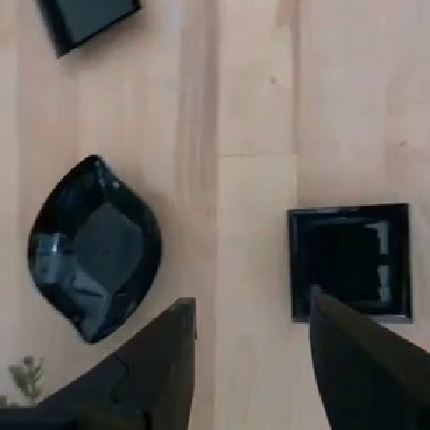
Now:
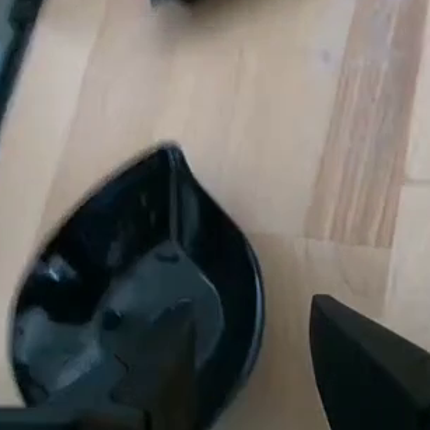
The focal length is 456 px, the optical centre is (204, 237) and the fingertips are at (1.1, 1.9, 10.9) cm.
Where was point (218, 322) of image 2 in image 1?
[140, 244]
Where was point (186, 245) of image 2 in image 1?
[115, 205]
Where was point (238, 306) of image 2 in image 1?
[150, 236]
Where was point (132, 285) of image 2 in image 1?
[91, 229]
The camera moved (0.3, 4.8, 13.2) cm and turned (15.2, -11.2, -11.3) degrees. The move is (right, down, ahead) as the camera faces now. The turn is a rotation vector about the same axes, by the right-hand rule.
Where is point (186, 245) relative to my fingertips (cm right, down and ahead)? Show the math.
Same point in image 1: (115, 205)
Lens distortion: small
Corrected for the turn = (115, 205) rotated by (-15.2, 11.2, 11.3) degrees = (201, 318)
Shift in y = 318 - 245 = 73 px
Pixels from centre = 318 - 237 = 81 px
Depth = (focal length * move down - pixels from centre * move ahead) / shift = (456 * 4.8 - 81 * 13.2) / 73 = (2188.8 - 1069.2) / 73 = 1119.6 / 73 = 15.3 cm
Right of the camera = (x - centre x) * depth / focal length = (186 - 204) * 15.3 / 456 = -0.6 cm
Down from the camera = (y - centre y) * depth / focal length = (245 - 237) * 15.3 / 456 = 0.3 cm
From the fingertips = (right, down, depth) - fingertips = (-0.6, 0.3, 15.3) - (1.1, 1.9, 10.9) = (-1.7, -1.6, 4.4) cm
Between the fingers? no
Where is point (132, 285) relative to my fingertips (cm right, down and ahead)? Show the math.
Same point in image 1: (91, 229)
Lens distortion: small
Corrected for the turn = (91, 229) rotated by (-15.2, 11.2, 11.3) degrees = (172, 337)
Shift in y = 337 - 285 = 52 px
Pixels from centre = 337 - 237 = 100 px
Depth = (focal length * move down - pixels from centre * move ahead) / shift = (456 * 4.8 - 100 * 13.2) / 52 = (2188.8 - 1320) / 52 = 868.8 / 52 = 16.7 cm
Right of the camera = (x - centre x) * depth / focal length = (132 - 204) * 16.7 / 456 = -2.6 cm
Down from the camera = (y - centre y) * depth / focal length = (285 - 237) * 16.7 / 456 = 1.8 cm
From the fingertips = (right, down, depth) - fingertips = (-2.6, 1.8, 16.7) - (1.1, 1.9, 10.9) = (-3.7, -0.1, 5.8) cm
Between the fingers? no
